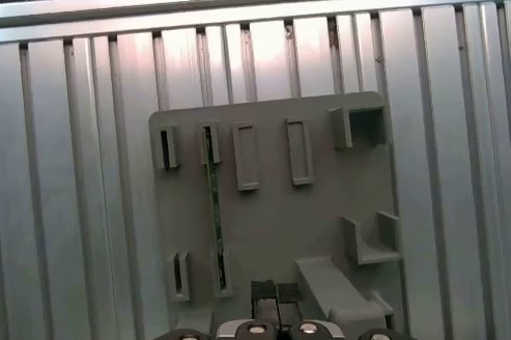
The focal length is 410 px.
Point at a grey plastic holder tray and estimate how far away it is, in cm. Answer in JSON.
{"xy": [302, 167], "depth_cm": 35.4}
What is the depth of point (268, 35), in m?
0.372
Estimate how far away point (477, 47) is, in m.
0.376
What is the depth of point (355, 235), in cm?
32.5
